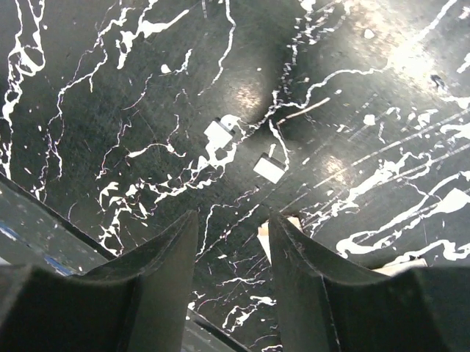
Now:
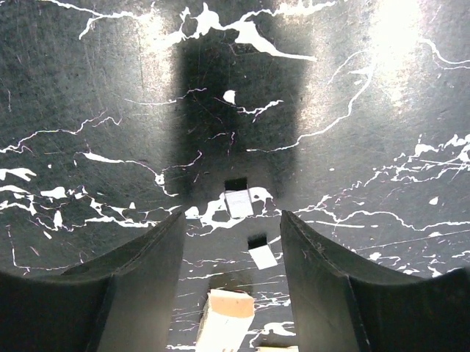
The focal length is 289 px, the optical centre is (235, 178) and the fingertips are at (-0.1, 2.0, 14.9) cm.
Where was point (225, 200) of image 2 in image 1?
[213, 139]
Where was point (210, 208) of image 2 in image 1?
[209, 151]
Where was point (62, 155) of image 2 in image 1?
[121, 163]
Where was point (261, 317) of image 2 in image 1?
[325, 239]
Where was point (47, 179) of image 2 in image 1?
[123, 183]
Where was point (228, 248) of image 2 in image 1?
[245, 179]
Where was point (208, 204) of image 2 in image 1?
[206, 149]
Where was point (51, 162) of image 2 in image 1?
[119, 170]
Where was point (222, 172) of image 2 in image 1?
[197, 120]
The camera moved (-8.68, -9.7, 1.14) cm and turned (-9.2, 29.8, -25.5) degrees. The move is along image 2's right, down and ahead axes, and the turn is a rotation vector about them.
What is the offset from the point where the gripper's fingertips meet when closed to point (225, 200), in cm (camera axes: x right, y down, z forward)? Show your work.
Same point in image 1: (213, 139)
Lens distortion: small
Without the rotation = (213, 139) rotated by (9.2, -29.8, 25.5) degrees = (78, 33)
Shift in y = 33 - 200 = -167 px
Pixels from centre = 33 - 178 = -145 px
Depth = (focal length * move down - pixels from centre * move ahead) / shift = (289 * (-9.7) - (-145) * 1.14) / (-167) = (-2803.3 - (-165.3)) / (-167) = -2638 / (-167) = 15.8 cm
Right of the camera = (x - centre x) * depth / focal length = (225 - 235) * 15.8 / 289 = -0.5 cm
Down from the camera = (y - centre y) * depth / focal length = (200 - 178) * 15.8 / 289 = 1.2 cm
Offset = (right, down, depth) - fingertips = (-0.5, 1.2, 15.8) - (-0.1, 2.0, 14.9) = (-0.4, -0.8, 0.9) cm
Would the fingertips close on that exact spot? maybe
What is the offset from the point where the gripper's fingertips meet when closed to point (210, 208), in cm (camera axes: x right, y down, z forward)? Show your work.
Same point in image 1: (209, 151)
Lens distortion: small
Without the rotation = (209, 151) rotated by (9.2, -29.8, 25.5) degrees = (66, 44)
Shift in y = 44 - 208 = -164 px
Pixels from centre = 44 - 178 = -134 px
Depth = (focal length * move down - pixels from centre * move ahead) / shift = (289 * (-9.7) - (-134) * 1.14) / (-164) = (-2803.3 - (-152.76)) / (-164) = -2650.54 / (-164) = 16.2 cm
Right of the camera = (x - centre x) * depth / focal length = (210 - 235) * 16.2 / 289 = -1.4 cm
Down from the camera = (y - centre y) * depth / focal length = (208 - 178) * 16.2 / 289 = 1.7 cm
Offset = (right, down, depth) - fingertips = (-1.4, 1.7, 16.2) - (-0.1, 2.0, 14.9) = (-1.3, -0.3, 1.3) cm
Would the fingertips close on that exact spot? maybe
